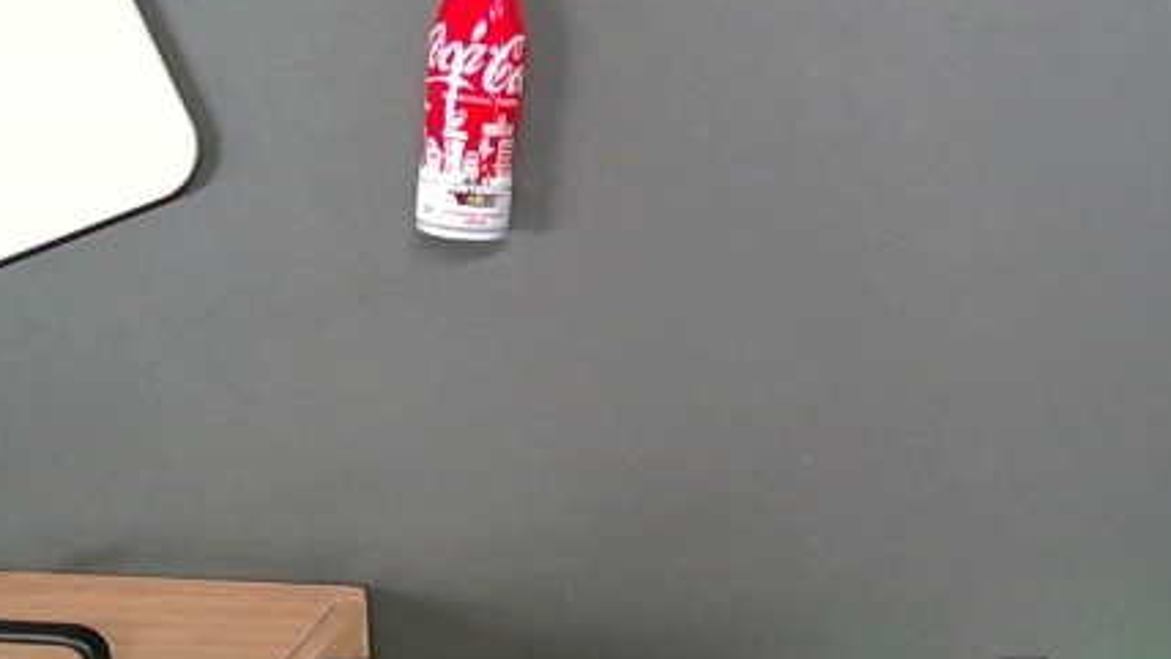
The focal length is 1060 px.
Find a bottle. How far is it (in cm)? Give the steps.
Location: (471, 45)
Edge pixels: (426, 63), (525, 70)
Size in pixels = sqrt((525 - 426)^2 + (70 - 63)^2) = 99 px
Real size ≈ 5.4 cm
Depth = focal length * real size / size in pixels = 1060 * 5.4 / 99 = 57.8 cm
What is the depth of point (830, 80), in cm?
62.3
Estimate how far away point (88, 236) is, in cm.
64.1
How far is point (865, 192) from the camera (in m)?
0.637
